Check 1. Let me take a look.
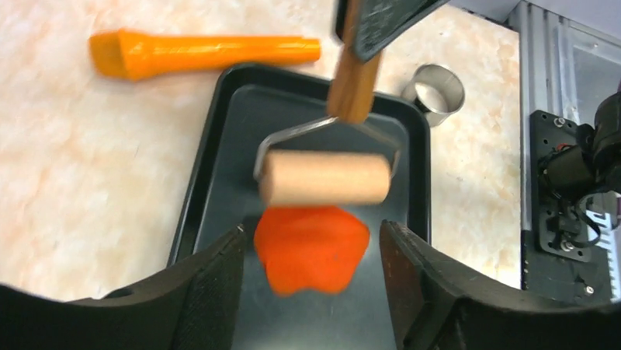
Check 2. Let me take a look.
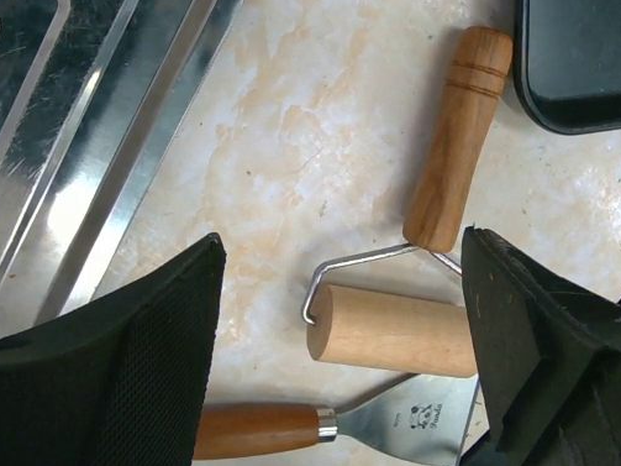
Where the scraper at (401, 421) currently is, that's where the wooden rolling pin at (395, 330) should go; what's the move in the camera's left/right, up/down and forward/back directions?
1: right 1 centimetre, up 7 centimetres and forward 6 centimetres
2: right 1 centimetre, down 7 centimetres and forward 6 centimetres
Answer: 2
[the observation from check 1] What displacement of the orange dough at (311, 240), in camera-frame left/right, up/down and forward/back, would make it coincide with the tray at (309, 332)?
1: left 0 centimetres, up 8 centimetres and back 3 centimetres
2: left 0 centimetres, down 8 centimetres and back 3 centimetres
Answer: 2
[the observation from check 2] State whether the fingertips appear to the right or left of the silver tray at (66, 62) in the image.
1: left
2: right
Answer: 2
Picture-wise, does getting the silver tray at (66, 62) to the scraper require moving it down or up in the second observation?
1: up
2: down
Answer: 2
